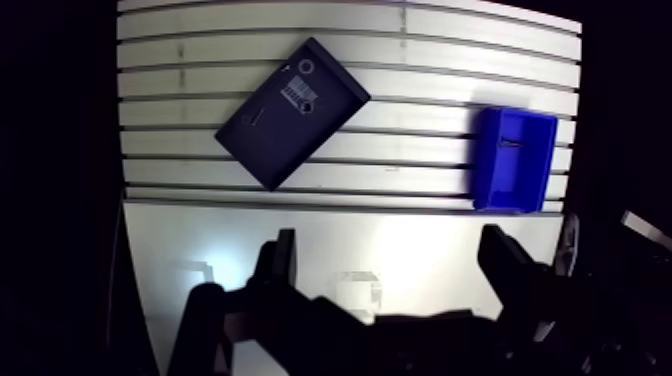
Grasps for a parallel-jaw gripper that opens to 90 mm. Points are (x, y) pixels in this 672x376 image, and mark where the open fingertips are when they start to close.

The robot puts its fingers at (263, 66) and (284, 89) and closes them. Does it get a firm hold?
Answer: Yes

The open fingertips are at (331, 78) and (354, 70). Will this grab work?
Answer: Yes

